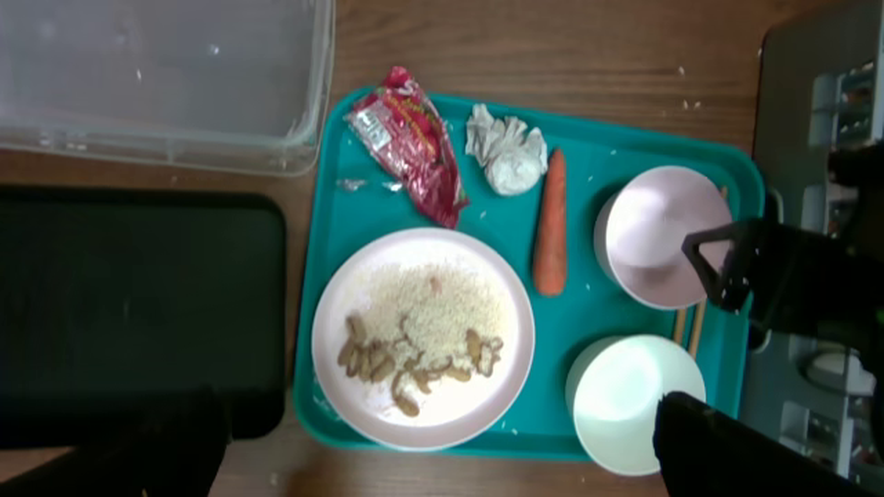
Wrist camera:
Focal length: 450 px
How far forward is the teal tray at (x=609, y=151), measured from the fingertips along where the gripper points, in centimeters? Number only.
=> 34.3
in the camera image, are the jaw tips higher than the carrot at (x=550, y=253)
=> no
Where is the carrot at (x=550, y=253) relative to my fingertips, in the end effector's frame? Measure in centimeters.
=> right 9.2; down 9.9; forward 27.3
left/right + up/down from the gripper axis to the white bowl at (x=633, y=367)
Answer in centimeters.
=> right 16.9; down 19.7
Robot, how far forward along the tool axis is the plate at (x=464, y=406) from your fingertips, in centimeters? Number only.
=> 22.0
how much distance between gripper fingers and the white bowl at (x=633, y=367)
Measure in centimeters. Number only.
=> 35.4
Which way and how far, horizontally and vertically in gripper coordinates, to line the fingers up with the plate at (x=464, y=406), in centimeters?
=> right 1.9; down 22.3
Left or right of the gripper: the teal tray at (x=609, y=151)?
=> right
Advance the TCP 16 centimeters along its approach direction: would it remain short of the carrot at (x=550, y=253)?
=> yes
